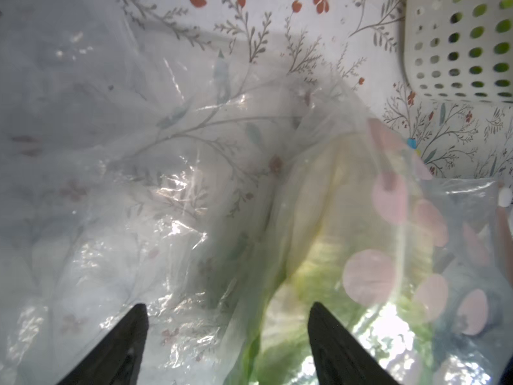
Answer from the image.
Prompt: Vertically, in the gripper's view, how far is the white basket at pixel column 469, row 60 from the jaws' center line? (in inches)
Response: up: 3.8

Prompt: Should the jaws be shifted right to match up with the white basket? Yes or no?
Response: Yes

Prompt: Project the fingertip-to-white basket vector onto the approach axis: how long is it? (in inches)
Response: 4.4

